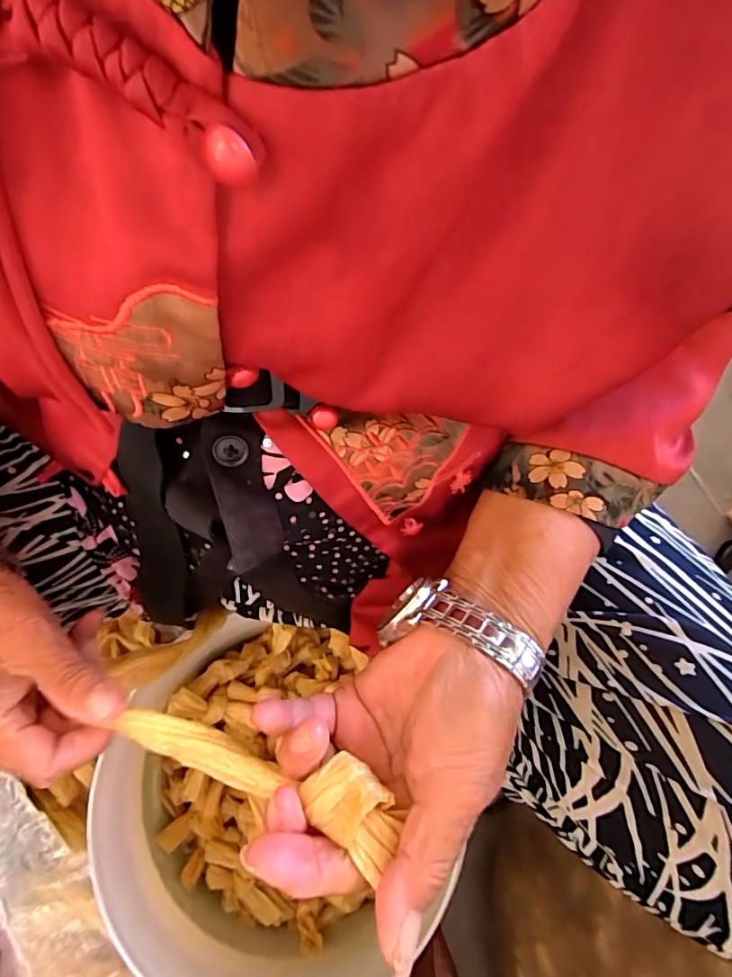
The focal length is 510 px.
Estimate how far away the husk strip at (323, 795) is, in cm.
22.1
